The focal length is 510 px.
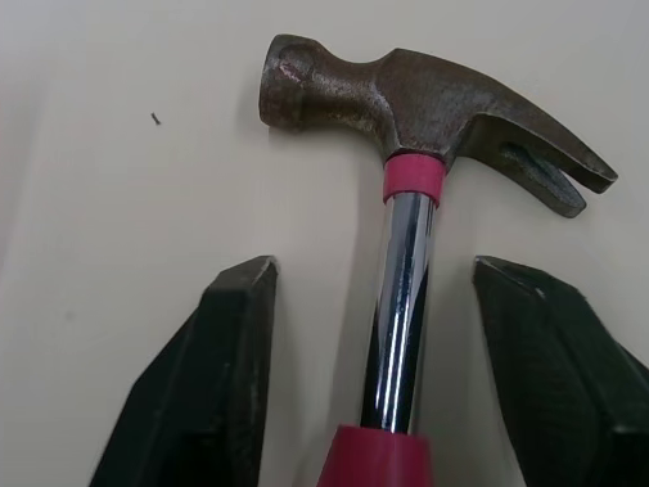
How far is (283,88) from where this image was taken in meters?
0.105

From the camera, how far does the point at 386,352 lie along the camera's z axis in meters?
0.087

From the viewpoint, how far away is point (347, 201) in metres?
0.112

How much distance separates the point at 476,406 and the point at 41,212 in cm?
10.0

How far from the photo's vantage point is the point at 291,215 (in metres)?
0.111

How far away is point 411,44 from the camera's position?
128 millimetres

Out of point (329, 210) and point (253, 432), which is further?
point (329, 210)

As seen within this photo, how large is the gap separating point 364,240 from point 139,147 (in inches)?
2.22

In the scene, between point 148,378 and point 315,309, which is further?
point 315,309

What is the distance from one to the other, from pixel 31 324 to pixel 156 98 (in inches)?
2.27

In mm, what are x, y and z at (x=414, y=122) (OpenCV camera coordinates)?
(18, -24, 100)

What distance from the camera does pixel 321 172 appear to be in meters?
0.114

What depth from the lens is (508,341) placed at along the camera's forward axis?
90 millimetres

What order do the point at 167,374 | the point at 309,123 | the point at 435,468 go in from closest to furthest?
the point at 167,374 → the point at 435,468 → the point at 309,123

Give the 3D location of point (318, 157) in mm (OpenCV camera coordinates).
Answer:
(-1, -20, 116)

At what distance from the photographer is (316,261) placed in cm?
10.7

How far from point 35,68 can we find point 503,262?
4.79 inches

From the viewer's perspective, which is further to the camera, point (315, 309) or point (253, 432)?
point (315, 309)

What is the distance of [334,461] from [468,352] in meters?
0.034

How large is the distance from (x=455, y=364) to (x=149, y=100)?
3.63 inches

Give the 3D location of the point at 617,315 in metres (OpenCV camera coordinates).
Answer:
(0.059, 0.015, 0.101)

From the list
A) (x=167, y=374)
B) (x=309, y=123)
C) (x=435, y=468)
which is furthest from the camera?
(x=309, y=123)

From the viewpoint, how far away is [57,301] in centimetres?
10.5
